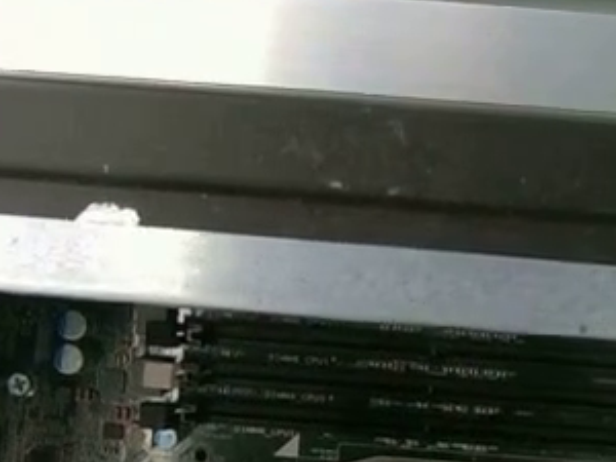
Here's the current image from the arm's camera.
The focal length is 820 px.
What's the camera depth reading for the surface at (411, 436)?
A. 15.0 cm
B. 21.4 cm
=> B. 21.4 cm
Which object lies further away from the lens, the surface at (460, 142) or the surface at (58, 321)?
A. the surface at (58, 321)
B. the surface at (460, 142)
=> A. the surface at (58, 321)
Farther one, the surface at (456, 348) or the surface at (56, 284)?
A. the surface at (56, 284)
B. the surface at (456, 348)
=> B. the surface at (456, 348)
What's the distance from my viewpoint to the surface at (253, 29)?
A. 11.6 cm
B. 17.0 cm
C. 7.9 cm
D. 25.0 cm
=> D. 25.0 cm
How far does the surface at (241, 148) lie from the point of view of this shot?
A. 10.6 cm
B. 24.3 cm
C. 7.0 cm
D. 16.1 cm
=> C. 7.0 cm
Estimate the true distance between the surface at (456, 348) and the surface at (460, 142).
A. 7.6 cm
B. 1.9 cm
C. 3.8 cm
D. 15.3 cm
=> D. 15.3 cm
